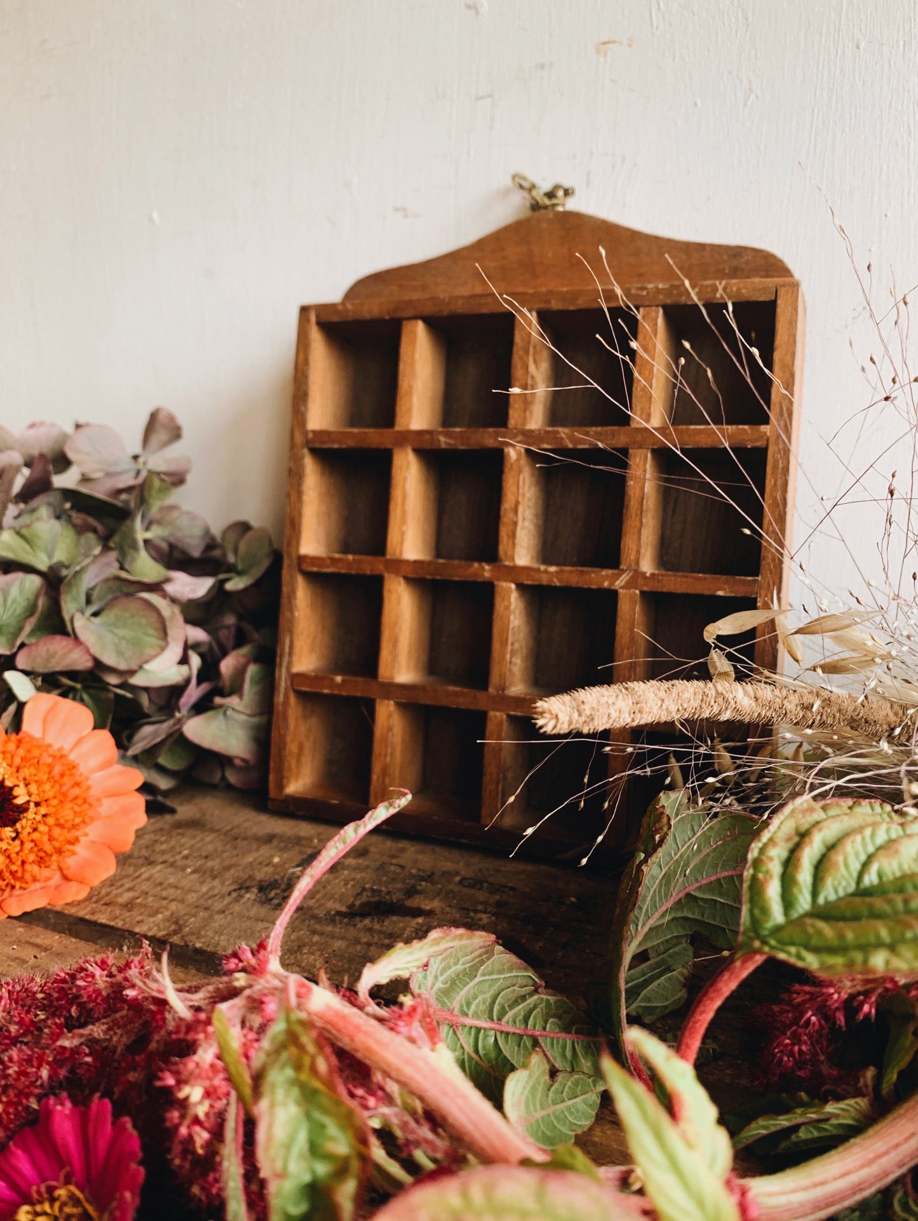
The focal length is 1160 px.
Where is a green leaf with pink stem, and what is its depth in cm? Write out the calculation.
Position in the image: (674, 903)
Opposite edges: (622, 1044), (708, 812)
Apparent size = sqrt((708 - 622)^2 + (1044 - 812)^2) = 247 px
Actual size ≈ 6.8 cm
Distance = focal length * actual size / apparent size = 1160 * 6.8 / 247 = 31.9 cm
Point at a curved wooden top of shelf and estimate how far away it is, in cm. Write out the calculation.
Position in the image: (560, 266)
Opposite edges: (347, 292), (776, 255)
Apparent size = sqrt((776 - 347)^2 + (292 - 255)^2) = 431 px
Actual size ≈ 18.0 cm
Distance = focal length * actual size / apparent size = 1160 * 18.0 / 431 = 48.4 cm
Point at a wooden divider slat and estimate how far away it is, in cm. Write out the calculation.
Position in the image: (541, 436)
Opposite edges: (307, 436), (768, 436)
Apparent size = 768 - 307 = 461 px
Actual size ≈ 17.8 cm
Distance = focal length * actual size / apparent size = 1160 * 17.8 / 461 = 44.8 cm
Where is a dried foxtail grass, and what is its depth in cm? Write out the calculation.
Position in the image: (718, 708)
Opposite edges: (539, 704), (912, 712)
Apparent size = sqrt((912 - 539)^2 + (712 - 704)^2) = 373 px
Actual size ≈ 11.6 cm
Distance = focal length * actual size / apparent size = 1160 * 11.6 / 373 = 36.1 cm
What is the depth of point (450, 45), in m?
0.521
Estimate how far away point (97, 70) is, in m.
0.603
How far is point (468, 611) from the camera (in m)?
0.510
